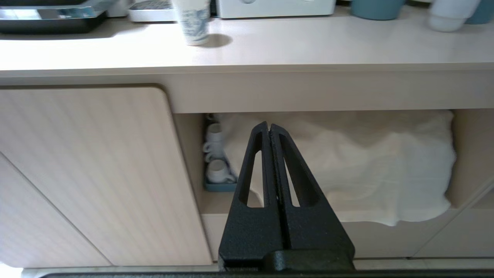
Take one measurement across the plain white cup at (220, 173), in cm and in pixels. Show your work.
Actual span ≈ 7.4 cm
Endpoints: (220, 160), (220, 183)
Span in pixels = 183 - 160 = 23 px
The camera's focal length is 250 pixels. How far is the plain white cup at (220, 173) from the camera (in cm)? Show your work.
Depth = focal length * actual span / span in pixels = 250 * 7.4 / 23 = 80.4 cm
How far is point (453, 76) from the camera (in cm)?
45.3
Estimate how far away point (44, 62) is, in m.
0.451
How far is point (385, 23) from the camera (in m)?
0.580
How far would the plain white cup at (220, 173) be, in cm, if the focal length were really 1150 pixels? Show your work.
Depth = focal length * actual span / span in pixels = 1150 * 7.4 / 23 = 370.0 cm
